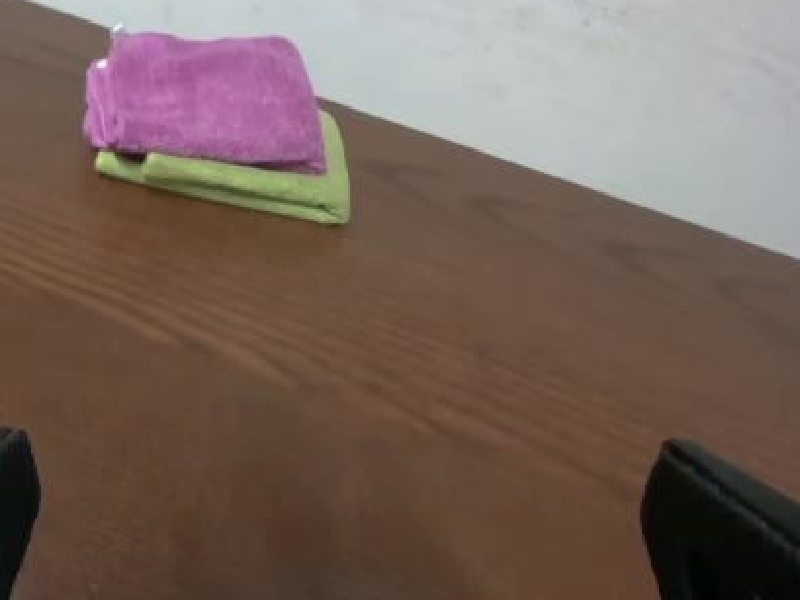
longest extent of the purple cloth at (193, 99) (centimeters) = 15.3
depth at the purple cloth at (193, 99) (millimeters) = 440
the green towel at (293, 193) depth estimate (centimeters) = 44.0
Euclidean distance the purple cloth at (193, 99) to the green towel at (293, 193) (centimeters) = 9.1
